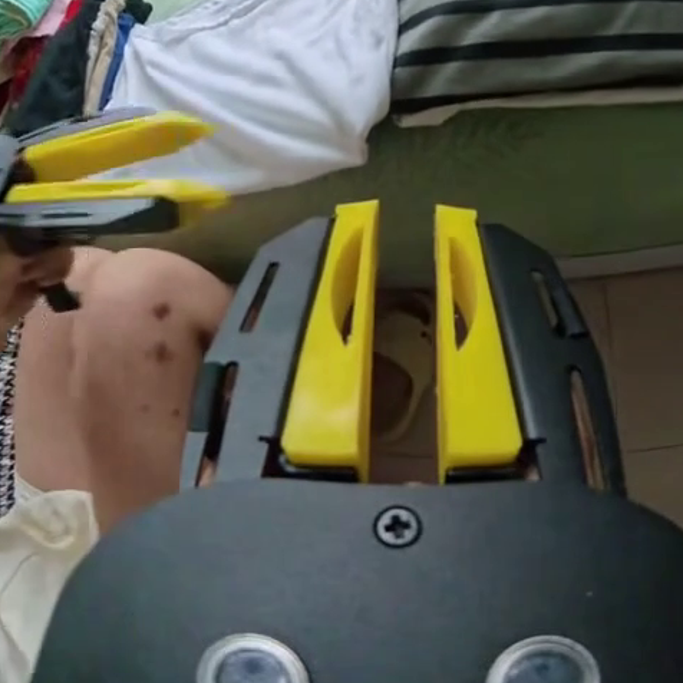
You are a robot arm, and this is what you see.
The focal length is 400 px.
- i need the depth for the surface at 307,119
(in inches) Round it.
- 11 inches
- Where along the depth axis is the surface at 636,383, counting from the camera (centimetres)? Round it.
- 54 centimetres
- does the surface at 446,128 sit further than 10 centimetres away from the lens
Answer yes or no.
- yes
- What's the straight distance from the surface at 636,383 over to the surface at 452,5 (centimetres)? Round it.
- 62 centimetres
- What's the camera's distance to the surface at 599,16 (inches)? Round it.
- 6 inches
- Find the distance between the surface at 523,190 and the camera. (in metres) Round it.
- 0.24 metres
